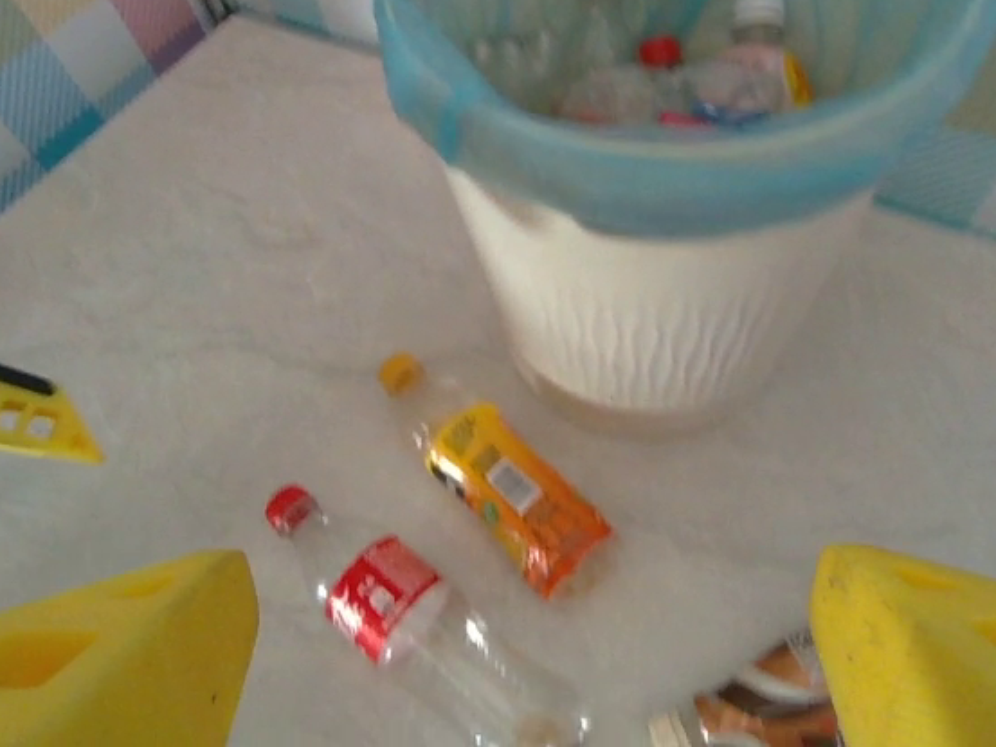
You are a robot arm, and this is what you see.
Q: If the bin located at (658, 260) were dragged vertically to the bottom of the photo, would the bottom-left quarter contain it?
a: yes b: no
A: b
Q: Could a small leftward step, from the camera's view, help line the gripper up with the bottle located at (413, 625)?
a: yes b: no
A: a
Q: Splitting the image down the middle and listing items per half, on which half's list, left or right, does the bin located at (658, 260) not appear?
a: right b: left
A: b
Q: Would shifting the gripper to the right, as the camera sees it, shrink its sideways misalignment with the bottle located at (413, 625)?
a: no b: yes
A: a
